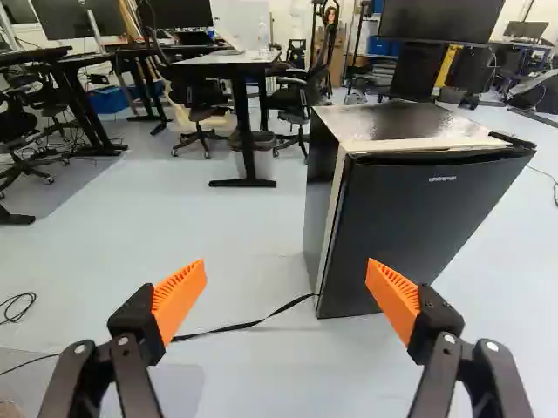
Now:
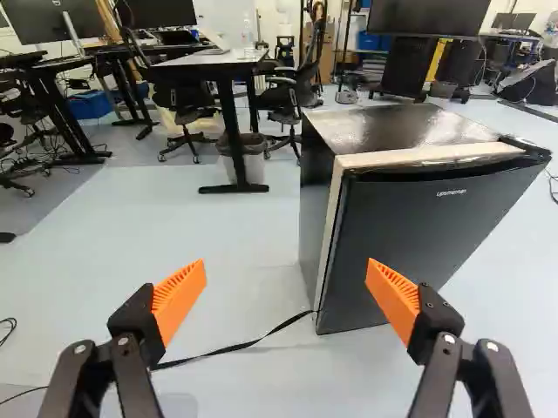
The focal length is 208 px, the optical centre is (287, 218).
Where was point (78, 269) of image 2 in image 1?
[95, 251]
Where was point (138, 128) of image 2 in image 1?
[152, 124]
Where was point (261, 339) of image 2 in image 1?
[265, 319]
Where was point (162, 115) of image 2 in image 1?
[176, 112]
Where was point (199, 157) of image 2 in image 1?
[210, 152]
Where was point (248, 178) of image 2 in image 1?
[256, 173]
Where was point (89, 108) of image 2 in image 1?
[107, 103]
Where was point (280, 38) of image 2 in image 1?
[292, 41]
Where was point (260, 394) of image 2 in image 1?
[262, 369]
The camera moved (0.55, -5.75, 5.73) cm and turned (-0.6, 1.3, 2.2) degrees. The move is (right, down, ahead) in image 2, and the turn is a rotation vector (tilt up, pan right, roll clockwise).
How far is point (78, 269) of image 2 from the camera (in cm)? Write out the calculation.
Match in image 1: (95, 251)
Lens distortion: small
Without the rotation = (95, 251) rotated by (0.6, -1.3, -2.2) degrees = (88, 257)
Shift in y = 257 - 269 = -12 px
Pixels from centre = 257 - 218 = 39 px
Depth = (focal length · move down - pixels from centre · move ahead) / shift = (208 · (-5.75) - 39 · 5.73) / (-12) = (-1196 - 223.47) / (-12) = -1419.47 / (-12) = 118.3 cm
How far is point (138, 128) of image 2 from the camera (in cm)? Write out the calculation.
Match in image 1: (152, 124)
Lens distortion: small
Without the rotation = (152, 124) rotated by (0.6, -1.3, -2.2) degrees = (141, 125)
Shift in x = 141 - 138 = 3 px, too small to triangulate
Depth ≈ 291.3 cm
